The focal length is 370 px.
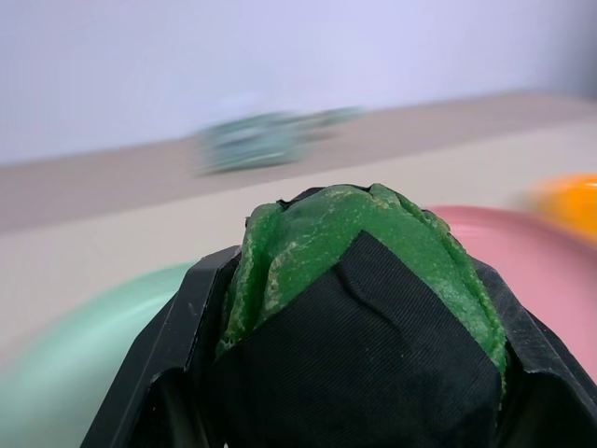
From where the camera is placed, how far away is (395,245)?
66 mm

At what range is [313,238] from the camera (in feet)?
0.211

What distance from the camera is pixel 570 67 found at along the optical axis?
0.865m

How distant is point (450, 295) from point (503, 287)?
16 millimetres

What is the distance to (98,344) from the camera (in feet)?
0.681

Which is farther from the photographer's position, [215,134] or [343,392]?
[215,134]

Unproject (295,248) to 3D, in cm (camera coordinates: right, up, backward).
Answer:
(-0.1, -0.4, -6.4)

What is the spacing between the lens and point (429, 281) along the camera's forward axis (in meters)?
0.064

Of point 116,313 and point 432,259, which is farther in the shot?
point 116,313

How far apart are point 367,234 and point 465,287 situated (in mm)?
21

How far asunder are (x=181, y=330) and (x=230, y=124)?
1.660ft

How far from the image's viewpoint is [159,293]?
9.31 inches

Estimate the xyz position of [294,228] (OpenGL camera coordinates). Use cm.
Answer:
(-0.1, 0.0, -6.8)

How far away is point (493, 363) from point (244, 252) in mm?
46

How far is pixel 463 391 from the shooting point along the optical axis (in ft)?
0.183

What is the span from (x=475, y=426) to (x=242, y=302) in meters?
0.042

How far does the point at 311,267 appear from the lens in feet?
0.202

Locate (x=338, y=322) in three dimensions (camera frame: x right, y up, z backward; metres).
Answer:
(0.006, -0.015, -0.058)

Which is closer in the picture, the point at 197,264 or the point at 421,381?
the point at 421,381

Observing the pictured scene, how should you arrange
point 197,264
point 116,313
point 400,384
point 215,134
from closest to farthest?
point 400,384
point 197,264
point 116,313
point 215,134

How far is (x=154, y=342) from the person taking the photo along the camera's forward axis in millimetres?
62

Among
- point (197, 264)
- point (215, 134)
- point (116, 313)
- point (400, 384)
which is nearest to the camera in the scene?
point (400, 384)
